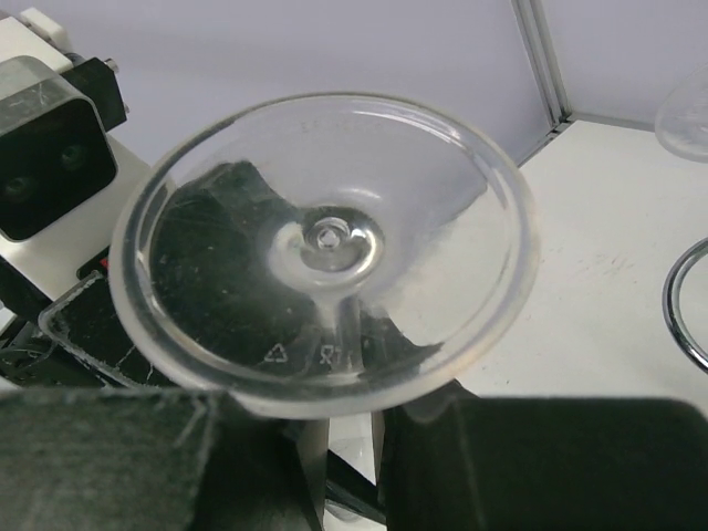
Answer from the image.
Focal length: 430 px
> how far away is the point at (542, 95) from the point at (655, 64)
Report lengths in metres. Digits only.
0.22
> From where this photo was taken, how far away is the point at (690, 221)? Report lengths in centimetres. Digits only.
51
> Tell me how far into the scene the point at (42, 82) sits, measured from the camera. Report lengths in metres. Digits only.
0.12
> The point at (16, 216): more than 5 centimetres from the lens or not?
Yes
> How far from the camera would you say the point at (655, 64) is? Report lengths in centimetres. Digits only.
60
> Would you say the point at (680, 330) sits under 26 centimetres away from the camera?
Yes
